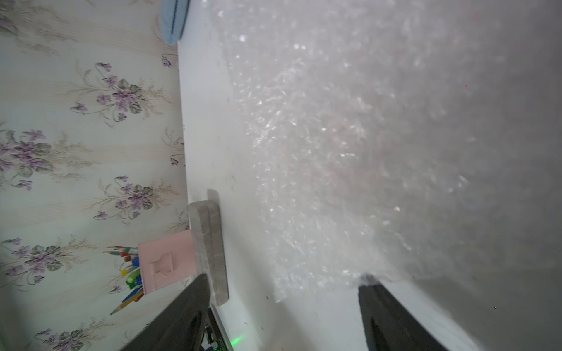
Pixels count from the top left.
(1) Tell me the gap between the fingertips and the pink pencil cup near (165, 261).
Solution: 353 millimeters.
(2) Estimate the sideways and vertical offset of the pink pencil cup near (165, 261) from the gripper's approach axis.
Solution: Left by 214 millimeters and down by 205 millimeters.
